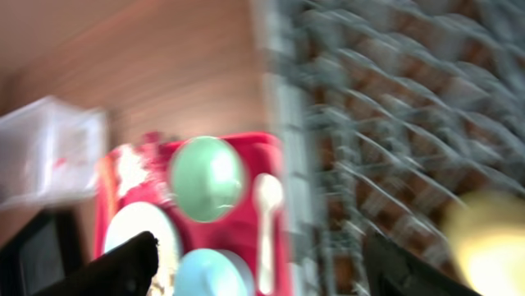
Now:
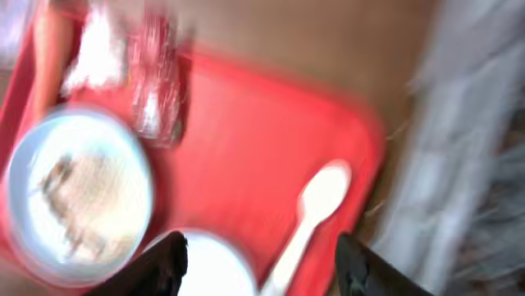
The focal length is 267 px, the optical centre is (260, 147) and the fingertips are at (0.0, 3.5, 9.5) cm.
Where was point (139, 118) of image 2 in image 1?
[157, 195]
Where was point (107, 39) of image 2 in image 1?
[136, 162]
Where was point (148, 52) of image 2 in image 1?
[151, 156]
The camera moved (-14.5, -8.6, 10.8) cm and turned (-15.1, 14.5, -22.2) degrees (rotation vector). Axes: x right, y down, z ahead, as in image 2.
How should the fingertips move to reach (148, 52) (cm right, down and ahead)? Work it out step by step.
Match in image 1: (151, 156)
Lens distortion: small
Without the rotation = (151, 156) rotated by (15.1, -14.5, 22.2) degrees = (75, 15)
Shift in x = 75 - 148 = -73 px
Pixels from centre = 75 - 260 = -185 px
Depth = (focal length * move right - pixels from centre * move ahead) / shift = (267 * (-14.5) - (-185) * 10.8) / (-73) = (-3871.5 - (-1998)) / (-73) = -1873.5 / (-73) = 25.7 cm
Right of the camera = (x - centre x) * depth / focal length = (148 - 260) * 25.7 / 267 = -10.8 cm
Down from the camera = (y - centre y) * depth / focal length = (52 - 147) * 25.7 / 267 = -9.1 cm
From the fingertips = (right, down, depth) - fingertips = (-10.8, -9.1, 25.7) - (0.0, 3.5, 9.5) = (-10.8, -12.6, 16.2) cm
Between the fingers? no
